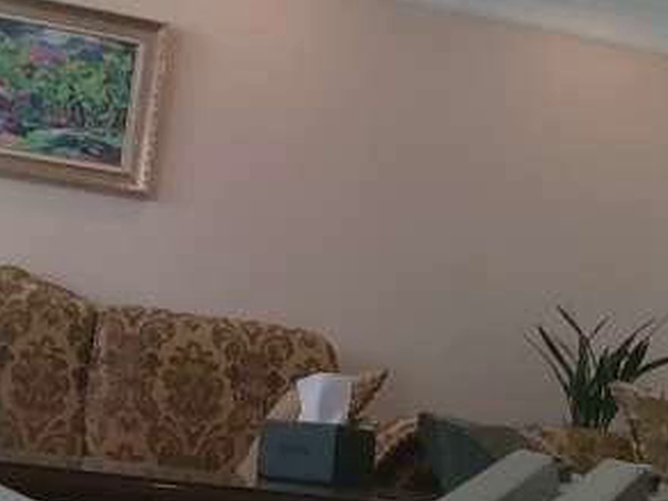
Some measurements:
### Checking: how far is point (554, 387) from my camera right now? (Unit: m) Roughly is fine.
3.3

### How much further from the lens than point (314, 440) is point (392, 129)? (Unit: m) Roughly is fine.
2.1

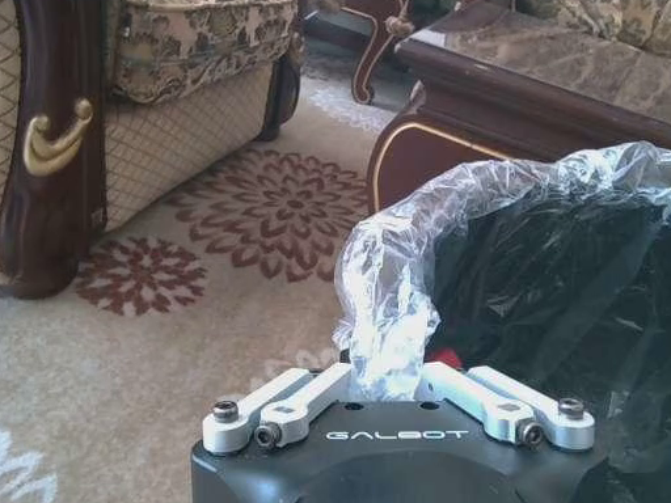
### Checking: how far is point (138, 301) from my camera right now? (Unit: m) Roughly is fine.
0.9

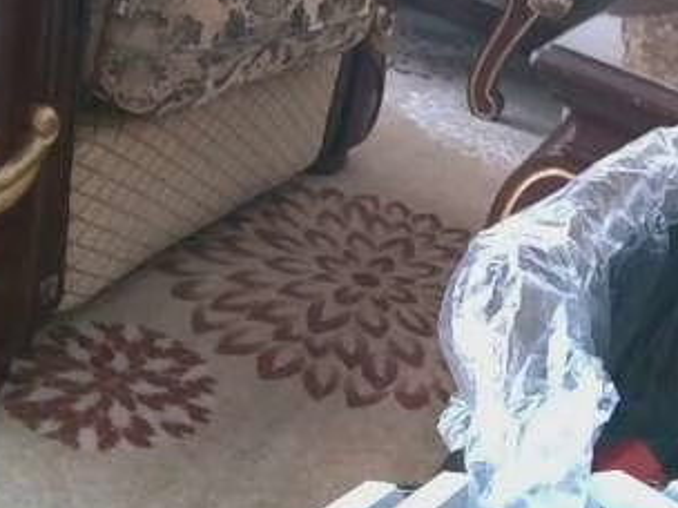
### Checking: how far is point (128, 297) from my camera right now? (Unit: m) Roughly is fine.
1.1

